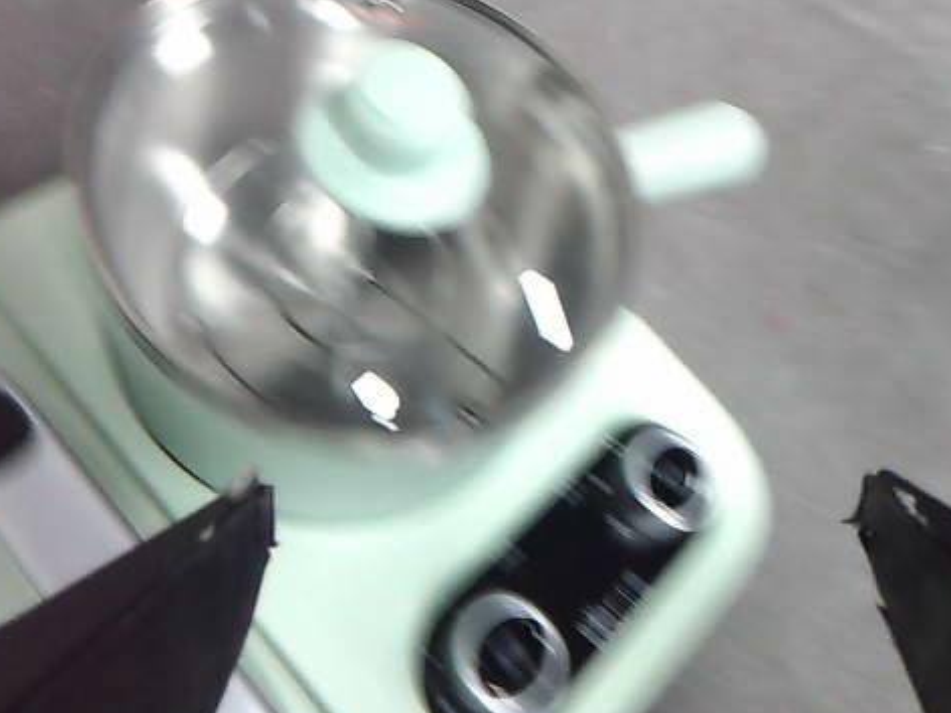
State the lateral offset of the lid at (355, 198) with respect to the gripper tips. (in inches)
About 2 in left.

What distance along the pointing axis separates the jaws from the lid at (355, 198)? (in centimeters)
12 cm from the fingertips.

